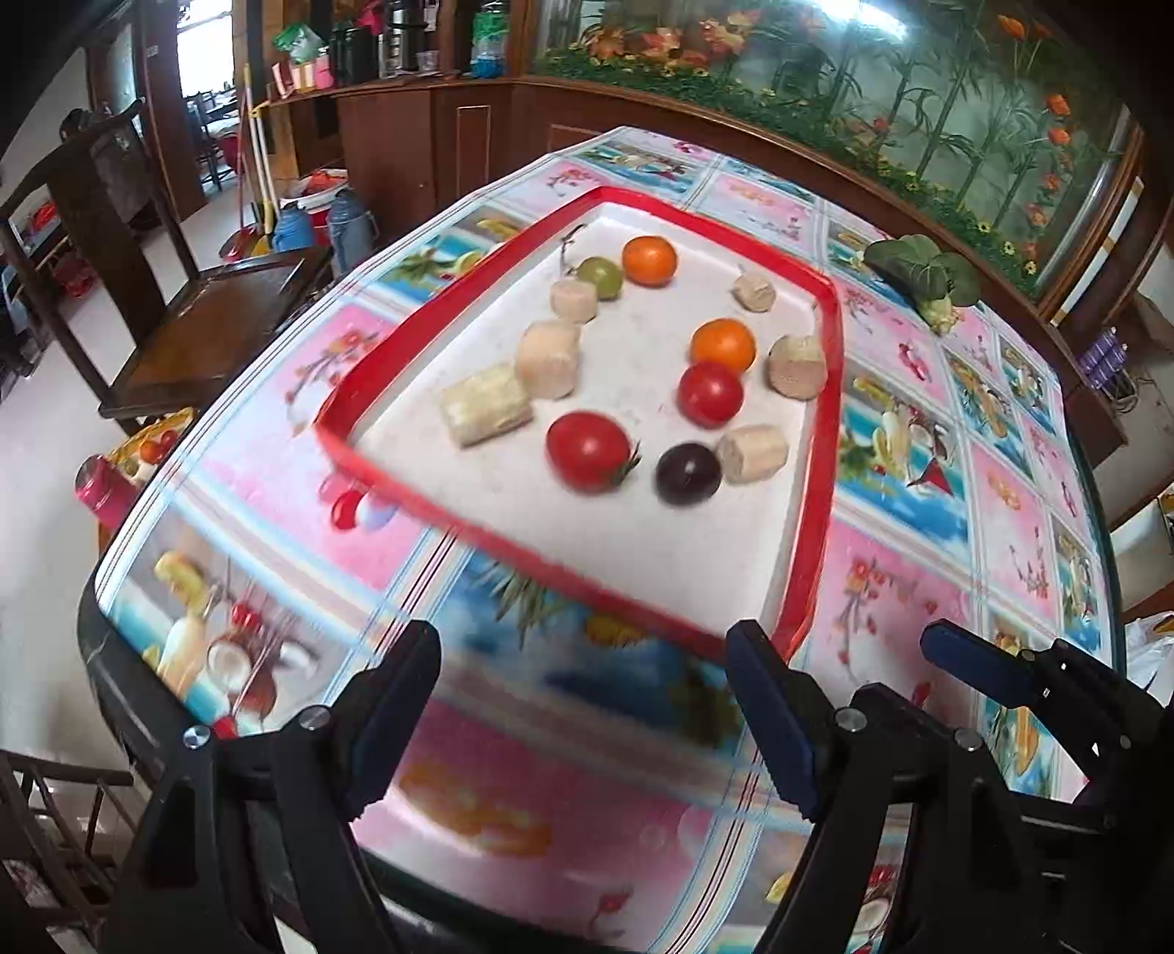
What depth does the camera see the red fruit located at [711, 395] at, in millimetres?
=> Approximately 193 mm.
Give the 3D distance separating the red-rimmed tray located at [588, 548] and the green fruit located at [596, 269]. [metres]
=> Somewhere around 0.165 m.
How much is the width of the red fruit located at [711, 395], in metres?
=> 0.030 m or so.
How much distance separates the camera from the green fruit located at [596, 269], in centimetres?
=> 23.5 cm.
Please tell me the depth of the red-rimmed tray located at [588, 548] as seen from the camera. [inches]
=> 6.8 in from the camera.
